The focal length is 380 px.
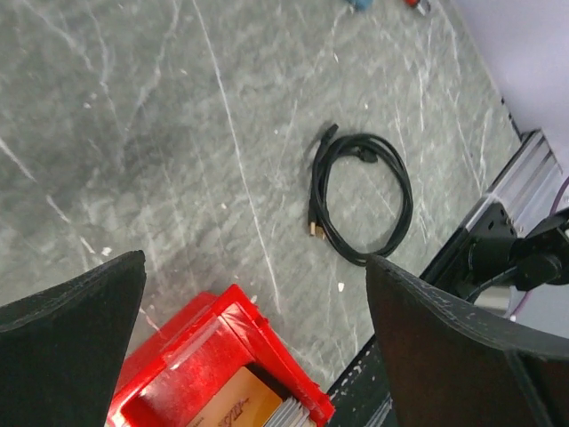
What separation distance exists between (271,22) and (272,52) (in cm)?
3.3

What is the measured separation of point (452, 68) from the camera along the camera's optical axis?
1.850ft

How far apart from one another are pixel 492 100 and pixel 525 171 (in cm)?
12.9

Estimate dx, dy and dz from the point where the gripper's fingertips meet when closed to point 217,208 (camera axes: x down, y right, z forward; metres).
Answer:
(-0.023, -0.052, 0.214)

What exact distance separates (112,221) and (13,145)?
3.61 inches

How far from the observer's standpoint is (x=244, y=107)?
38.7 centimetres

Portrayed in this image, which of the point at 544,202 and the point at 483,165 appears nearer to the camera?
the point at 483,165

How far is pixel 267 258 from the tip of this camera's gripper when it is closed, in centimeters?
23.8

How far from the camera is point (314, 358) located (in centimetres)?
40.2

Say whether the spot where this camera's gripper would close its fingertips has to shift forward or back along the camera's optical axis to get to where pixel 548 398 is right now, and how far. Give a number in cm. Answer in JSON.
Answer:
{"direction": "back", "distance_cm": 9.4}

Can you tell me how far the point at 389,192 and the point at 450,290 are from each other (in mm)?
156

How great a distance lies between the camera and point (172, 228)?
0.340 metres

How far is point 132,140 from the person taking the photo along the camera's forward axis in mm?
329

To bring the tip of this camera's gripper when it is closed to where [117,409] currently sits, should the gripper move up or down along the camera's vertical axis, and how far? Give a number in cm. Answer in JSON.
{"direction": "down", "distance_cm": 10.5}

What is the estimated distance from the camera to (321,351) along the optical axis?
0.407 m

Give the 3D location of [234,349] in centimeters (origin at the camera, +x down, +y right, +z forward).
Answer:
(12.7, -4.7, 35.6)

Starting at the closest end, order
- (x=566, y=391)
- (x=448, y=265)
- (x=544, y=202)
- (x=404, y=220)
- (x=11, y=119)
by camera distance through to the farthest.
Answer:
(x=566, y=391) → (x=11, y=119) → (x=404, y=220) → (x=448, y=265) → (x=544, y=202)

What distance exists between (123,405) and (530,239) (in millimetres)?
446

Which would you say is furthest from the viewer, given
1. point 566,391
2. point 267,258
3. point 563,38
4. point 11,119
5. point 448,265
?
point 563,38

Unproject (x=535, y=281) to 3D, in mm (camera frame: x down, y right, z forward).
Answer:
(78, 288, 447)

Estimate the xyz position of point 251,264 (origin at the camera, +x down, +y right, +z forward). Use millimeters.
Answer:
(50, -33, 375)

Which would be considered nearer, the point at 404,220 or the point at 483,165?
the point at 404,220

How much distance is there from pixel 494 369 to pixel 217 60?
0.372 m

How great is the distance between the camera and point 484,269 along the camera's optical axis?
507 millimetres

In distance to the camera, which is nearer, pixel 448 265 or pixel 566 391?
pixel 566 391

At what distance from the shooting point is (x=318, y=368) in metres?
0.404

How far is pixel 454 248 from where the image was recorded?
1.725 ft
